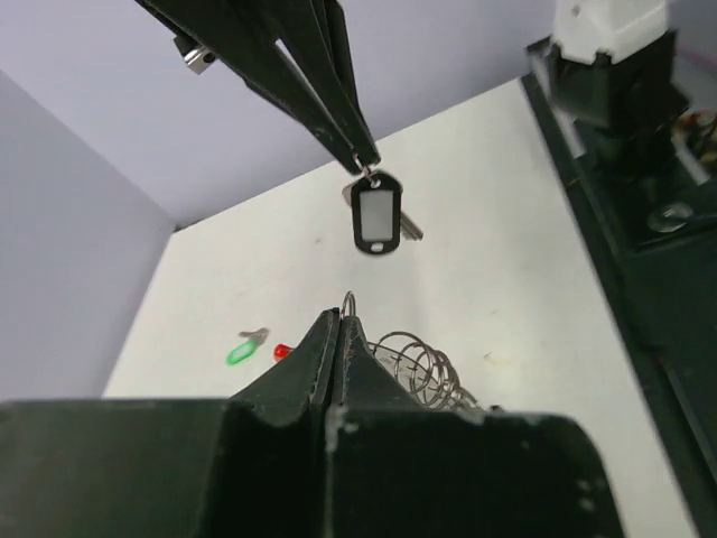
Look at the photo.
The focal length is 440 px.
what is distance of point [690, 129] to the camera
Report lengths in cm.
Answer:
around 43.4 cm
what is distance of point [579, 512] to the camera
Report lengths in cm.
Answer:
around 2.9 cm
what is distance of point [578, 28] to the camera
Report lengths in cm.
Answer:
around 32.6 cm
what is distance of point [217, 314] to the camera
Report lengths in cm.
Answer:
around 65.4 cm
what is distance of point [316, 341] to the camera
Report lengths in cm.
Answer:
around 11.5 cm
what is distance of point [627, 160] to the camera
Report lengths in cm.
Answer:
around 40.2 cm
